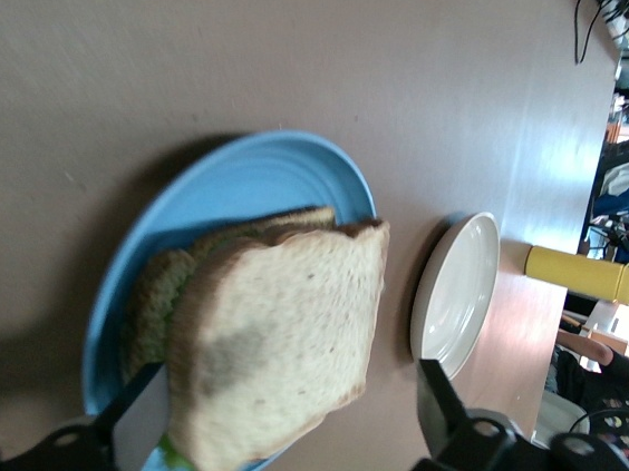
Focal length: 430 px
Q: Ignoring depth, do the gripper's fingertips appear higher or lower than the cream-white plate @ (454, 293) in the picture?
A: lower
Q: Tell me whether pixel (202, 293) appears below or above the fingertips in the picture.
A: above
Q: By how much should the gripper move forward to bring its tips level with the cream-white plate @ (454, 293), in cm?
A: ~34.4 centimetres
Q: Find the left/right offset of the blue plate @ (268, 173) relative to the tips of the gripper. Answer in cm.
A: left by 2.0 centimetres
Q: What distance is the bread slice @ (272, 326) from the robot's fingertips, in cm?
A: ~2.4 centimetres
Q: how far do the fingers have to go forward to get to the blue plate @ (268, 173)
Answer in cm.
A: ~8.2 centimetres
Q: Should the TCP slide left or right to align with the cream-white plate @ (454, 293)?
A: right
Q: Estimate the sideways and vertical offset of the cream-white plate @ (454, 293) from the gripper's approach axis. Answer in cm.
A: right by 16.7 centimetres / down by 6.9 centimetres
